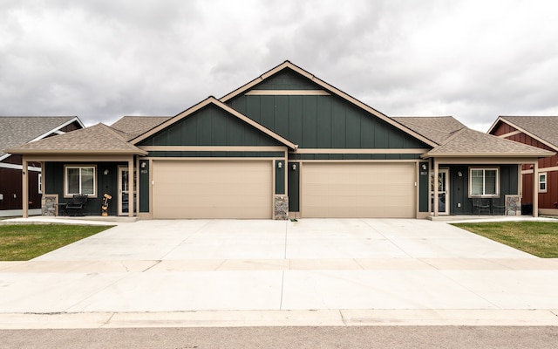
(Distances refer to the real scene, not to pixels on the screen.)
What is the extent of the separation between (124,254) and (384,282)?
6.46m

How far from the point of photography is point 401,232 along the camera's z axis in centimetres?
1237

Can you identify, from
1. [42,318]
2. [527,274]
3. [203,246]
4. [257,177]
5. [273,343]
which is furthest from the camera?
[257,177]

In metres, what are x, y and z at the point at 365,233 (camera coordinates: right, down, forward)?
(3.01, 2.04, 12.21)

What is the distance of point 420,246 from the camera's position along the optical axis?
32.8 feet

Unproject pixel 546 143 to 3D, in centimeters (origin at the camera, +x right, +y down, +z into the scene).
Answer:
(1614, -187, 2130)

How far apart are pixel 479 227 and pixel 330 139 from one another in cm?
714

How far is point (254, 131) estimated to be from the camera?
15578 millimetres

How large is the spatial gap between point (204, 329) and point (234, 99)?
13806mm

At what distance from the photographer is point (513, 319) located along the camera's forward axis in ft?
16.1

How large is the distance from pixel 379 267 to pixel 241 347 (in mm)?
4483

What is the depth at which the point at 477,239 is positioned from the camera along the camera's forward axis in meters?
11.0

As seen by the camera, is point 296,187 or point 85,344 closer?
point 85,344

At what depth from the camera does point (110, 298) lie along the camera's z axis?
5711 mm

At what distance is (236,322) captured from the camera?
481 centimetres

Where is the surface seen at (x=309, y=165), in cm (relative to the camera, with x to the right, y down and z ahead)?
(146, -43, 1662)

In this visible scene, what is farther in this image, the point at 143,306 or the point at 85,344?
the point at 143,306

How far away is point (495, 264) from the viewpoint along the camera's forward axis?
7895mm

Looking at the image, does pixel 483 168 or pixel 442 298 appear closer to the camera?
pixel 442 298

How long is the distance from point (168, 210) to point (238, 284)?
10.2 m

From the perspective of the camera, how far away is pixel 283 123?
669 inches

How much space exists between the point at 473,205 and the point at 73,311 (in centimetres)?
1665

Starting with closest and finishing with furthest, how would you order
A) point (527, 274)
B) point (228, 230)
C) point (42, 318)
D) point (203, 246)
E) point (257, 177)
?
point (42, 318)
point (527, 274)
point (203, 246)
point (228, 230)
point (257, 177)
